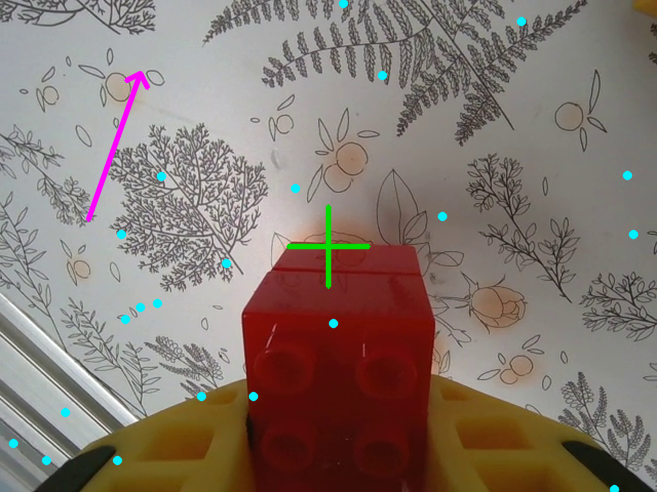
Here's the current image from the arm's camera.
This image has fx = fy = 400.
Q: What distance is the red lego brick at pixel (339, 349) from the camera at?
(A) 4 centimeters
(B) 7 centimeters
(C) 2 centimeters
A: (B) 7 centimeters
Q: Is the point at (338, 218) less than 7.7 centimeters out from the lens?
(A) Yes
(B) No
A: (B) No
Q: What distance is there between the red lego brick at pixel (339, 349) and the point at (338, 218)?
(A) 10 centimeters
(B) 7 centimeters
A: (B) 7 centimeters
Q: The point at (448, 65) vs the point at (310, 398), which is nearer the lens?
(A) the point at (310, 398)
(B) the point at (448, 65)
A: (A) the point at (310, 398)
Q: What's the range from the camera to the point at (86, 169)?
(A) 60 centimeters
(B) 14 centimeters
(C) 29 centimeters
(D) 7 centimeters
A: (B) 14 centimeters
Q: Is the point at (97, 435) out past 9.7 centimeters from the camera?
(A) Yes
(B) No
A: (A) Yes
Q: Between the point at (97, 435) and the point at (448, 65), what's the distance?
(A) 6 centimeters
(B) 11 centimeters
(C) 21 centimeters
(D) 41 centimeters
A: (C) 21 centimeters
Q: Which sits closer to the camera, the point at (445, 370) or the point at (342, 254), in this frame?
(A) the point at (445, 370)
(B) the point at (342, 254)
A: (B) the point at (342, 254)
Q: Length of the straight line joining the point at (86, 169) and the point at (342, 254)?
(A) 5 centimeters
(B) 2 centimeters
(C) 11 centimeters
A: (C) 11 centimeters
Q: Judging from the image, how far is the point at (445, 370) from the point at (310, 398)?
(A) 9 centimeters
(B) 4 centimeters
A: (A) 9 centimeters
